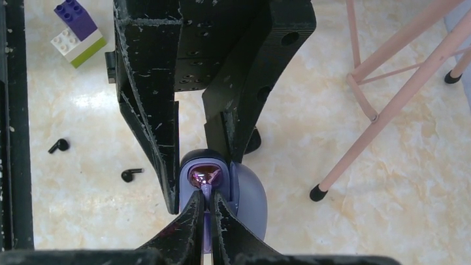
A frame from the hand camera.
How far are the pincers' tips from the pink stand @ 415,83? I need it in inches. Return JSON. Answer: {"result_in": 9.6}
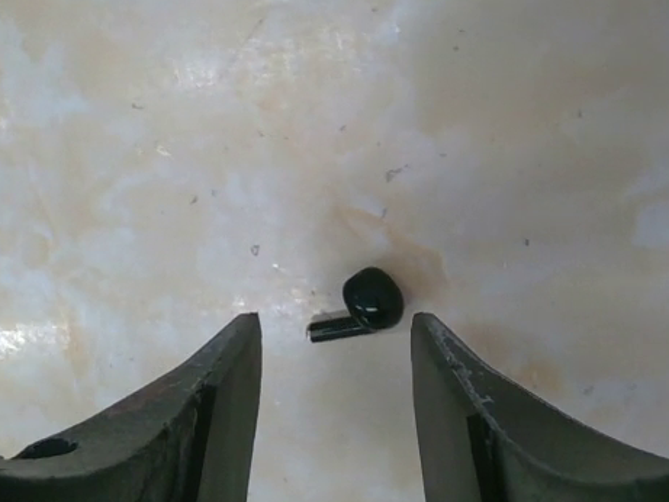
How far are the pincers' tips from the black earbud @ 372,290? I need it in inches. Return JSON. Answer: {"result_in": 1.1}
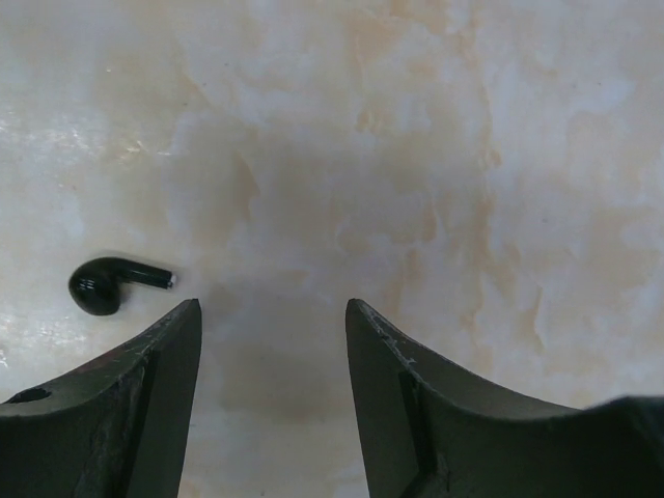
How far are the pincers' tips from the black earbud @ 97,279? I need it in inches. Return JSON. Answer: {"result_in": 2.2}
